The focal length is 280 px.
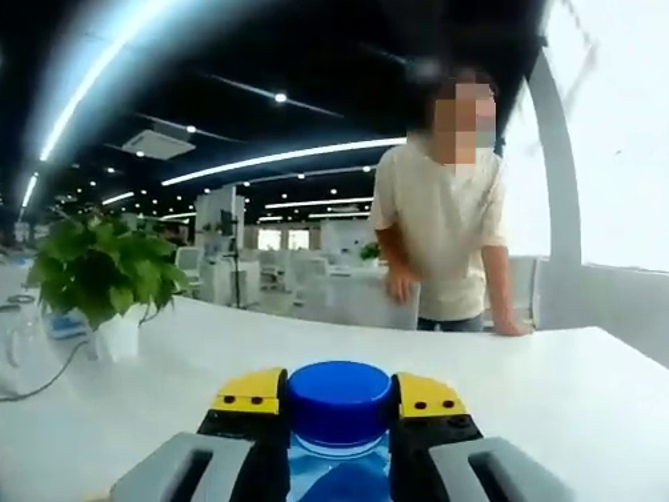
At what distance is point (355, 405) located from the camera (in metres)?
0.079

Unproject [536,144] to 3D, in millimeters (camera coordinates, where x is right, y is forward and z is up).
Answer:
(2085, 2213, 1073)

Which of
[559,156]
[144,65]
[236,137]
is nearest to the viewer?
[559,156]

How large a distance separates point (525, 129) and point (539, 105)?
62.2 cm

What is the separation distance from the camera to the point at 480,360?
556 millimetres

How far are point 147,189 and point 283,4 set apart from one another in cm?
469.1

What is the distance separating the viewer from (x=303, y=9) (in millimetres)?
1708

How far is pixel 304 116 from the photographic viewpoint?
3.328m

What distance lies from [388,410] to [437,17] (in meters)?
2.754

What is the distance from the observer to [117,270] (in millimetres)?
391

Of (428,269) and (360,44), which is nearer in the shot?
(428,269)

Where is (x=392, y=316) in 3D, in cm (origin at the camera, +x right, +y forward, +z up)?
(20.7, 98.1, -23.6)

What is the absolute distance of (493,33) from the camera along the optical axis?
71.69 inches

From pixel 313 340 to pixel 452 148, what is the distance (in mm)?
705

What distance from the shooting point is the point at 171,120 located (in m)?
3.025

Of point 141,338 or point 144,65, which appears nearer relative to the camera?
point 141,338

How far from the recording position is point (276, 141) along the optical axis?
12.760ft
